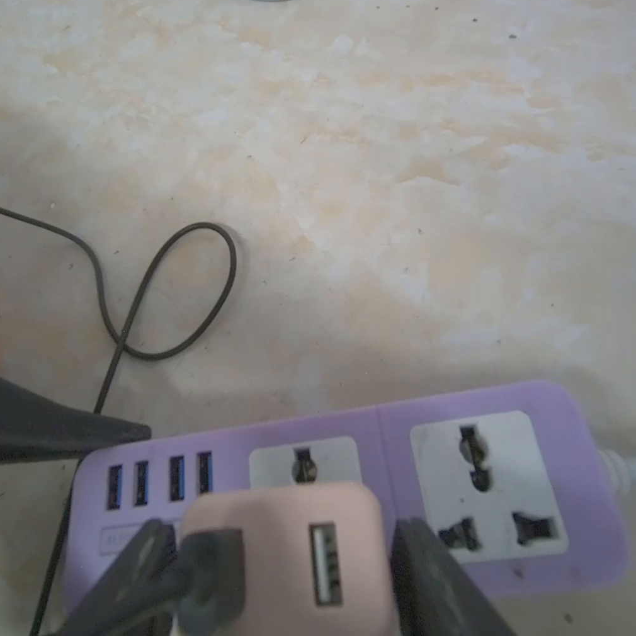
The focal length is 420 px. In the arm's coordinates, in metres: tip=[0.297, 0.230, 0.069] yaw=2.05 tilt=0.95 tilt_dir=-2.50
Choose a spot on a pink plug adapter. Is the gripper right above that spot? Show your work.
Pink plug adapter: at (316, 558)
Where the gripper would land: (285, 517)
Offset right in the image ≈ 0.009 m
Offset up in the image ≈ -0.007 m
Image right, in the arm's axes = (cos(yaw), sin(yaw)) = (cos(2.05), sin(2.05)) = (-0.461, 0.887)
Image up, in the arm's axes = (-sin(yaw), cos(yaw)) = (-0.887, -0.461)
Move = offset right × image right + offset up × image up = 0.009 × (-0.461, 0.887) + (-0.007) × (-0.887, -0.461) = (0.002, 0.011) m
Target = tip + move = (0.297, 0.230) + (0.002, 0.011) = (0.299, 0.241) m
Length of the move = √(0.002² + 0.011²) = 0.011 m
Lined up (within 0.02 m)? 0.011 < 0.02, so yes
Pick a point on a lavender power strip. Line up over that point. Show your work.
Lavender power strip: at (513, 495)
Where the gripper would land: (285, 517)
Offset right in the image ≈ 0.054 m
Offset up in the image ≈ 0.005 m
Image right, in the arm's axes = (cos(yaw), sin(yaw)) = (cos(2.05), sin(2.05)) = (-0.461, 0.887)
Image up, in the arm's axes = (-sin(yaw), cos(yaw)) = (-0.887, -0.461)
Move = offset right × image right + offset up × image up = 0.054 × (-0.461, 0.887) + 0.005 × (-0.887, -0.461) = (-0.029, 0.046) m
Target = tip + move = (0.297, 0.230) + (-0.029, 0.046) = (0.268, 0.276) m
Length of the move = √((-0.029)² + 0.046²) = 0.054 m
Lined up before moving (within 0.02 m)? 0.054 ≥ 0.02, so no
